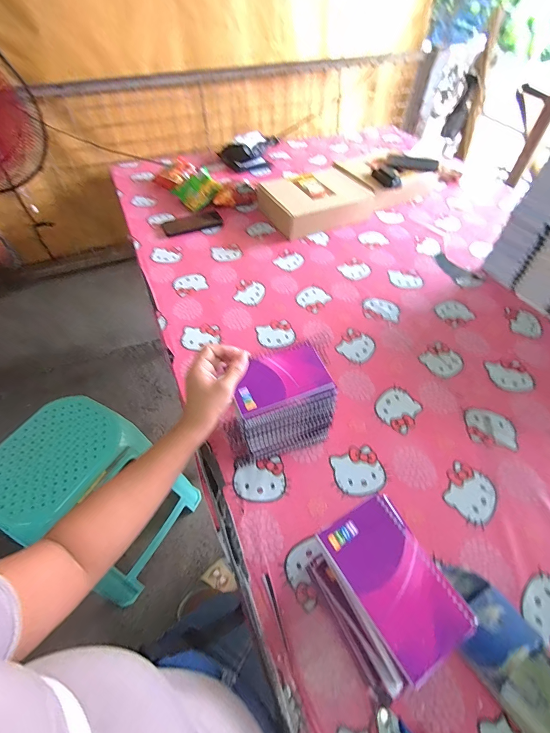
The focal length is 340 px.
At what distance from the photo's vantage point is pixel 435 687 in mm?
373

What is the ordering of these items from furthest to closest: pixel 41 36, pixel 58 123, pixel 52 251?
1. pixel 52 251
2. pixel 58 123
3. pixel 41 36

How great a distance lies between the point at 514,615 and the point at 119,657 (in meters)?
0.400

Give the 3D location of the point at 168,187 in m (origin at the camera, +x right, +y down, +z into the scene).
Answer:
(-0.351, -0.589, 1.112)

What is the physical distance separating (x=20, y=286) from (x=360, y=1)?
1937mm

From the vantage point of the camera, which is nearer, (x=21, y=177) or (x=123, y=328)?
(x=21, y=177)

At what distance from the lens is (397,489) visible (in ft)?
1.676

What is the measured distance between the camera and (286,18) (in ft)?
3.887

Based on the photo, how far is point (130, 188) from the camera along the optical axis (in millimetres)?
1112

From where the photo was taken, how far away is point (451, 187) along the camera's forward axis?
3.762ft

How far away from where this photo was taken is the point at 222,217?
101.3cm

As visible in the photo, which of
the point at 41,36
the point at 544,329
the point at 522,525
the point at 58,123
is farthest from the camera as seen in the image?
the point at 58,123

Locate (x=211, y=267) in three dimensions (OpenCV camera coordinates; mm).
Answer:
(-160, -250, 849)

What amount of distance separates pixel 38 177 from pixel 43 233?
0.810ft

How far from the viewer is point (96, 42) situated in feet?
3.309

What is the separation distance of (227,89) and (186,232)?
699 millimetres

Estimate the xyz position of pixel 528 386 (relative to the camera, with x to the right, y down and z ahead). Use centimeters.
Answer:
(47.6, 3.8, 63.5)

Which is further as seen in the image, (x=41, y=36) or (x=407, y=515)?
(x=41, y=36)

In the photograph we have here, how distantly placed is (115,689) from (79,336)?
68.97 inches

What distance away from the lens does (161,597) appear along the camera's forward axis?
44.67 inches

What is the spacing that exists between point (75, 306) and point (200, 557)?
49.03 inches

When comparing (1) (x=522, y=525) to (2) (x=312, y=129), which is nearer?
(1) (x=522, y=525)

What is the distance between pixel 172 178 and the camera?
3.520 ft
